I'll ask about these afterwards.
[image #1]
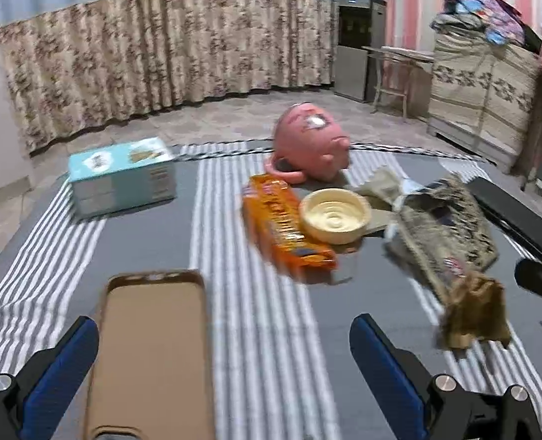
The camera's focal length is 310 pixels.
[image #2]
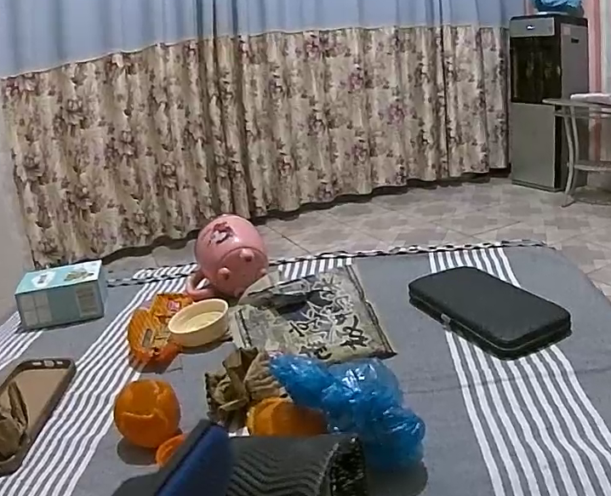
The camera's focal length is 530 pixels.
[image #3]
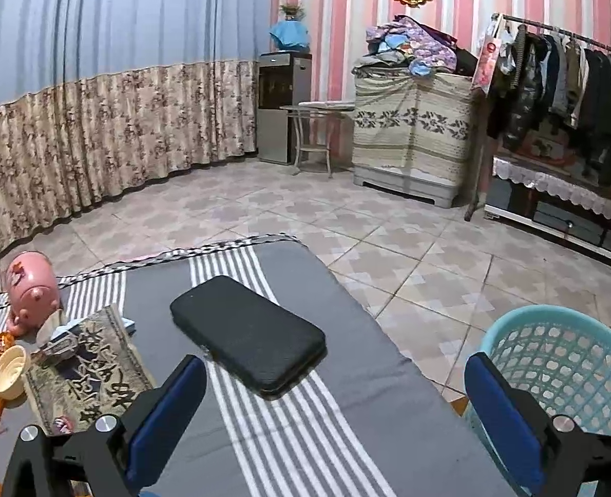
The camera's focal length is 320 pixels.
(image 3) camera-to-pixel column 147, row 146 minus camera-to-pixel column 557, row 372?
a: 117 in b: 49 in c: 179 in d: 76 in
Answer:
d
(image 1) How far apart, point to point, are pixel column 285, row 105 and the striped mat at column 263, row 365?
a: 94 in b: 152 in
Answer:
a
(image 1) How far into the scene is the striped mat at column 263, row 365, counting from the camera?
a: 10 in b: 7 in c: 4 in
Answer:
b
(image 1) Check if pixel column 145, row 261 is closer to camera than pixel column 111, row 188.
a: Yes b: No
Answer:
a
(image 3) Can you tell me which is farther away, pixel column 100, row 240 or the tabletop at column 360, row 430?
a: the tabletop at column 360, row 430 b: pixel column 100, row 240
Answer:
b
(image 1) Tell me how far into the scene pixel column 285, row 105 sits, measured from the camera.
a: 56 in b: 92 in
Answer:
b
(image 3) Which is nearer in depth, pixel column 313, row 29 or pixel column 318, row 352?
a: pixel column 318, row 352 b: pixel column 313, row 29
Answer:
a
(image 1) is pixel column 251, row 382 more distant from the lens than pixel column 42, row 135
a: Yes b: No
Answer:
b
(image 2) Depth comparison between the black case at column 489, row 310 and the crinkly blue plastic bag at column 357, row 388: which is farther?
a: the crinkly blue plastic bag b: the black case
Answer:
b
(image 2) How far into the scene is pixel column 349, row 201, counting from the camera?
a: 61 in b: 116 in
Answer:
b
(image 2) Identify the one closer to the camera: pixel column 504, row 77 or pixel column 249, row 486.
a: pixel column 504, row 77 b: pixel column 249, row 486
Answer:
b
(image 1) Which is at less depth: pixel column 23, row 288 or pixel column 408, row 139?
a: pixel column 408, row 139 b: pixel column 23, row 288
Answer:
b
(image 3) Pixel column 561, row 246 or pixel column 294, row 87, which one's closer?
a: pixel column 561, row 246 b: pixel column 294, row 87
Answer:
a
